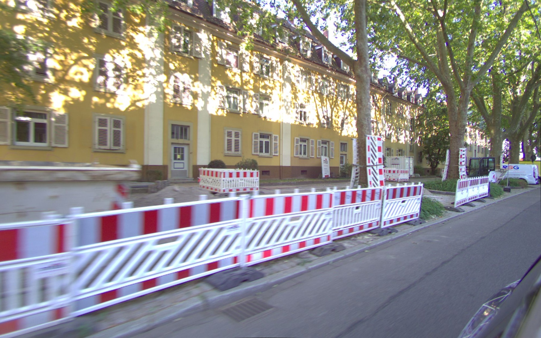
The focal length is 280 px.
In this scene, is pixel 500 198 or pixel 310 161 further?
pixel 310 161

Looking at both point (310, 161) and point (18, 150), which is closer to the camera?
point (18, 150)

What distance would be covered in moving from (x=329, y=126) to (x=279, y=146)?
22.4 feet

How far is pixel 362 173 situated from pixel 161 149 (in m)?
11.5

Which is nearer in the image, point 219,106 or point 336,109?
point 219,106

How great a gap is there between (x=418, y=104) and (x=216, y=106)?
33.7 m

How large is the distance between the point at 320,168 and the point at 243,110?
9722mm

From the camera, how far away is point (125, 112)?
15.2 m

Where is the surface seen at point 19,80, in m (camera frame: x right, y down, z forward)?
(-9.04, -3.00, 10.21)

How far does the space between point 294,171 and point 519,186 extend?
57.1 feet

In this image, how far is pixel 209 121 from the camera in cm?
1842

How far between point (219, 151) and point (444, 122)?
3232cm

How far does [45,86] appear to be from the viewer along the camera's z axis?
12.9 m

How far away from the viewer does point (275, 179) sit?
1988 centimetres

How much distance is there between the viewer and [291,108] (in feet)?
76.9

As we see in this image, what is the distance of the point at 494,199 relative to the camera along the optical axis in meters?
13.5

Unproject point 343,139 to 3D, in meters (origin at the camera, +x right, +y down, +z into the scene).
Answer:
(7.71, -2.54, 28.33)

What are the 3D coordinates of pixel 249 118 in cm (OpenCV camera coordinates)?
(-131, -337, 2058)

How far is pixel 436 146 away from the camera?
128 feet

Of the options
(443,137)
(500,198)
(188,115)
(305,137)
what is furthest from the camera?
(443,137)

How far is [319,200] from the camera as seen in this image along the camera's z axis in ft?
16.1

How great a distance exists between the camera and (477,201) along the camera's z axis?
12326mm

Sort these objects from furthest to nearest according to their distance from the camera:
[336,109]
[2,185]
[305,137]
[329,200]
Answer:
[336,109] > [305,137] > [329,200] > [2,185]
